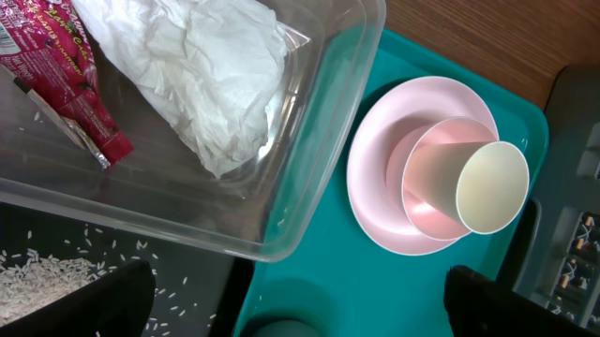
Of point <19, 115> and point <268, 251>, point <268, 251> is higher.
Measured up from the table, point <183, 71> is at 0.04 metres.
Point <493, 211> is 0.09 metres above the table.
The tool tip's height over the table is 0.20 metres.
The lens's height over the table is 0.28 metres.
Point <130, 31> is 0.04 metres above the table.
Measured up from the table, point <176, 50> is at 0.04 metres.
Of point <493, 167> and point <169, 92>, point <493, 167> is higher.
